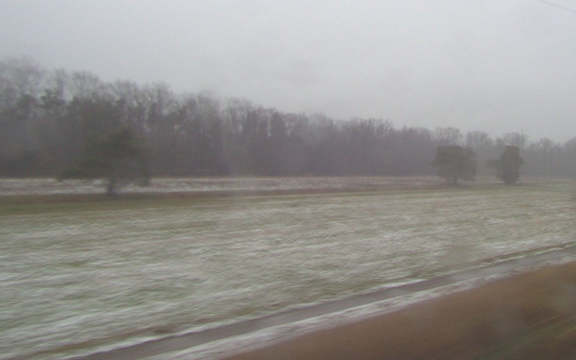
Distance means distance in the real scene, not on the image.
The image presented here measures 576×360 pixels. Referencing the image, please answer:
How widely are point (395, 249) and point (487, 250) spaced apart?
16.6 ft

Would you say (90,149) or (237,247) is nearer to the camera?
(237,247)

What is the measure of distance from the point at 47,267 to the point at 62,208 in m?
25.2

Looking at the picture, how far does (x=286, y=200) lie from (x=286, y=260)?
34.8 meters

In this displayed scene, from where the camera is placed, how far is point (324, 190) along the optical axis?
7654 centimetres

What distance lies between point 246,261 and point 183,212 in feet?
72.7

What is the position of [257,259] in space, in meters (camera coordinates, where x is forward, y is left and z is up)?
(22.95, 1.41, -3.66)

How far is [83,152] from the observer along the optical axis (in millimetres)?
54738

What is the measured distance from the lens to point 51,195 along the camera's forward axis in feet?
182

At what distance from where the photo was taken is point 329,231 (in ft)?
106

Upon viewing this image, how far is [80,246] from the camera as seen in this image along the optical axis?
2651 centimetres

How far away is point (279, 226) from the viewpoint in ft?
116

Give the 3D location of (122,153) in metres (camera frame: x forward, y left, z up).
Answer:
(54.70, 18.37, 2.82)

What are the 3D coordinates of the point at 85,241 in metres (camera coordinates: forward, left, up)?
(28.09, 11.39, -3.35)

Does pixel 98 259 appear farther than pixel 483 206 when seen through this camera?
No

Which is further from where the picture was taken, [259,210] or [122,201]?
[122,201]

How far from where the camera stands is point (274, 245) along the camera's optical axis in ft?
88.1

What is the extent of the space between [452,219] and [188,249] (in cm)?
2355

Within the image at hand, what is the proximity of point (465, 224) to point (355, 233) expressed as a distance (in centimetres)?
1043

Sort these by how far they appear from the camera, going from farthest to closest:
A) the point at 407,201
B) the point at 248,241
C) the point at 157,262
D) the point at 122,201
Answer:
the point at 407,201, the point at 122,201, the point at 248,241, the point at 157,262

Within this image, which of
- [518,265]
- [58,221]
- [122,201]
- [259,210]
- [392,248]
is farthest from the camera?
[122,201]

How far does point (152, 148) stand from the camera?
5664cm

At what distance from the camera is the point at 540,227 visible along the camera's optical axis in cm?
3480
